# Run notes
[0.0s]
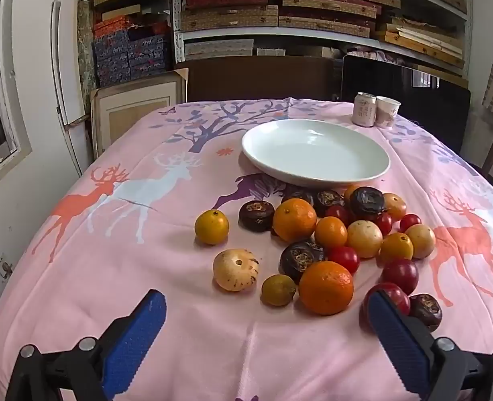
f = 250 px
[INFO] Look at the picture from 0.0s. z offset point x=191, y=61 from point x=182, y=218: 36.8 inches
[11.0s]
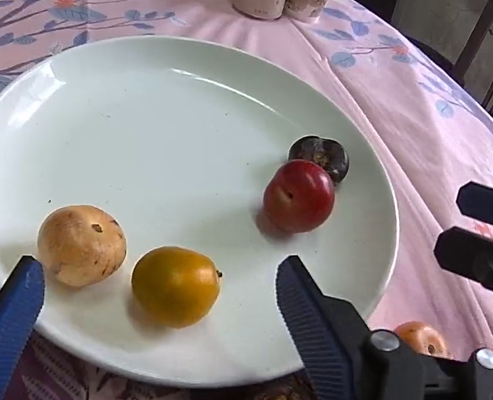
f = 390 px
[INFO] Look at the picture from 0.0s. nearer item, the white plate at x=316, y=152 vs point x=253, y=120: The white plate at x=316, y=152
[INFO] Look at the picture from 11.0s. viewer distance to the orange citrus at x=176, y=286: 6.1 inches
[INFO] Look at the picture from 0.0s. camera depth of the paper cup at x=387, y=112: 22.5 inches
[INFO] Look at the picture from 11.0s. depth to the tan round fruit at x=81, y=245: 5.9 inches
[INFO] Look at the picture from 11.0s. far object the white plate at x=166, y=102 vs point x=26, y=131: The white plate at x=166, y=102
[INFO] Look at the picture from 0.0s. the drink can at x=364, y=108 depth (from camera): 23.0 inches
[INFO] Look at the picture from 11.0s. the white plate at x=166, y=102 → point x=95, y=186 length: 3.7 inches
